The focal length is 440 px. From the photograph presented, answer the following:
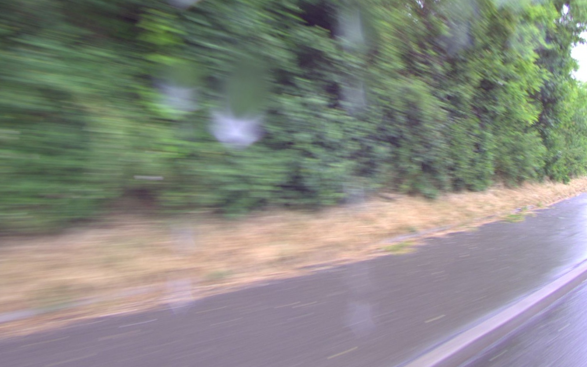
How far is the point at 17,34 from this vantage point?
4.57m

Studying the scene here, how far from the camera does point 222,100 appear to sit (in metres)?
5.73

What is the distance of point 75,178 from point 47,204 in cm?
36

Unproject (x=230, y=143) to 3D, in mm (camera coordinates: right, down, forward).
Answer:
(-825, -507, 5710)

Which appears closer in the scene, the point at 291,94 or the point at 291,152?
the point at 291,152

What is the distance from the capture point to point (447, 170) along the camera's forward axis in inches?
384

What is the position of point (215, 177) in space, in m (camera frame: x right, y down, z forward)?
(-0.94, -0.08, 5.24)

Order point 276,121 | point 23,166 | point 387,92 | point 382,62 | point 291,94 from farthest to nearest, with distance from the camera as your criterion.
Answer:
point 382,62
point 387,92
point 291,94
point 276,121
point 23,166

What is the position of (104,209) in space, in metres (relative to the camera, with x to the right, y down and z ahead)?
(-2.07, 0.27, 4.77)

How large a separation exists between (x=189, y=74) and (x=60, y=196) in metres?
1.94

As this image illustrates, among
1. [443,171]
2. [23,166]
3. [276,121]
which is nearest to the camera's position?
[23,166]

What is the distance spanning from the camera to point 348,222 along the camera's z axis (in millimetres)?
6818

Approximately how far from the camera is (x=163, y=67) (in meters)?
5.14

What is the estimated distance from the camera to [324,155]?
656cm

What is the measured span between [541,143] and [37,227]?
1551 cm

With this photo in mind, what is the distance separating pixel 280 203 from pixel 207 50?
2431mm

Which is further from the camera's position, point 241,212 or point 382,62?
point 382,62

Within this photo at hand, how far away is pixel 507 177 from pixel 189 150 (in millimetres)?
10644

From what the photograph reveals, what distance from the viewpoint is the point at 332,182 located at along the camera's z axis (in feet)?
22.1

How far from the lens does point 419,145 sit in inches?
347

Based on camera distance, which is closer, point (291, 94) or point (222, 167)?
point (222, 167)

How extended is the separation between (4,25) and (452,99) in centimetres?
857

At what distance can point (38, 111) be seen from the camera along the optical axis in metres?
4.24
